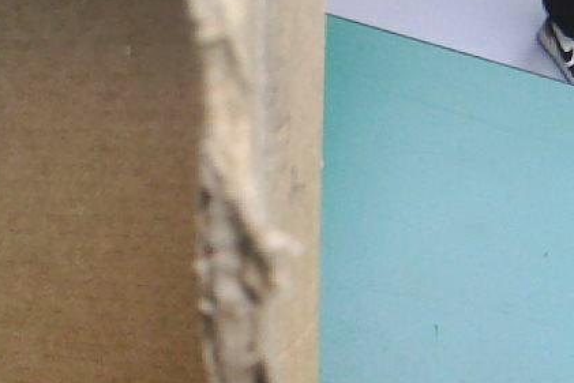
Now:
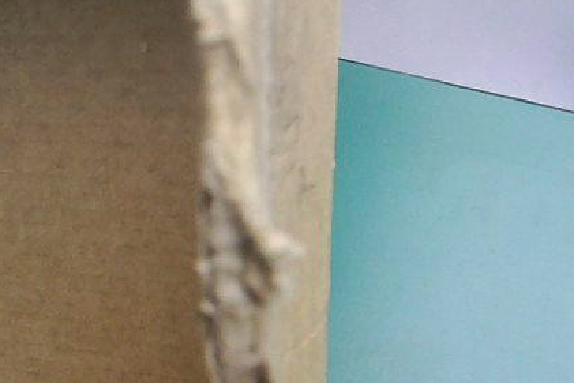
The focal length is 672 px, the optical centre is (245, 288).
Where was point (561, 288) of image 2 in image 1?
[387, 198]
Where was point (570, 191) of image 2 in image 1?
[406, 113]
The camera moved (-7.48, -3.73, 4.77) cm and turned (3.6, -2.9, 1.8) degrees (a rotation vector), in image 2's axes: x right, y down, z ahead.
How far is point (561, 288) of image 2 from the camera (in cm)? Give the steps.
In image 1: (387, 198)
Lens distortion: small
Corrected for the turn = (387, 198) rotated by (-3.6, 2.9, -1.8) degrees = (420, 235)
Disparity in x = 420 - 561 = -141 px
Pixels from centre = 420 - 245 = 175 px
Depth = (focal length * move right - pixels from centre * move ahead) / disparity = (672 * (-7.48) - 175 * 4.77) / (-141) = (-5026.56 - 834.75) / (-141) = -5861.31 / (-141) = 41.6 cm
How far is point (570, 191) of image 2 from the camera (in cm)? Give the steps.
In image 1: (406, 113)
Lens distortion: small
Corrected for the turn = (406, 113) rotated by (-3.6, 2.9, -1.8) degrees = (435, 150)
Disparity in x = 435 - 570 = -135 px
Pixels from centre = 435 - 245 = 190 px
Depth = (focal length * move right - pixels from centre * move ahead) / disparity = (672 * (-7.48) - 190 * 4.77) / (-135) = (-5026.56 - 906.3) / (-135) = -5932.86 / (-135) = 43.9 cm
